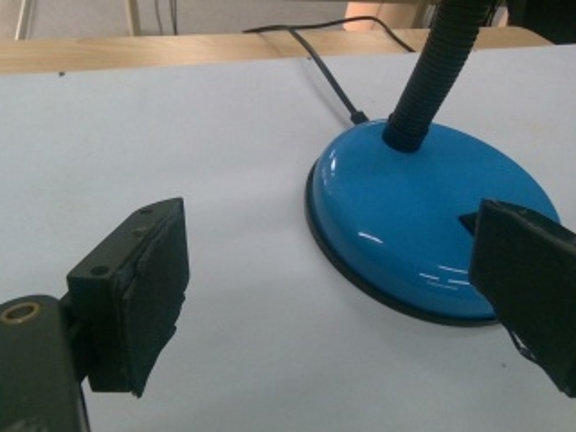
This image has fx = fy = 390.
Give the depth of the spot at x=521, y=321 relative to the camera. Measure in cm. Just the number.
8.2
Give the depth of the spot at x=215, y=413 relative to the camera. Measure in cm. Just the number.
14.3
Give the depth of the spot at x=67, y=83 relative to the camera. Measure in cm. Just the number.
27.8
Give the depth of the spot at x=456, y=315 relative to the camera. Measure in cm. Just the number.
18.0
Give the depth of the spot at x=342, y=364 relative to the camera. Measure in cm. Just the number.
16.2
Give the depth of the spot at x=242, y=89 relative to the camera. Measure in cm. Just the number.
30.4
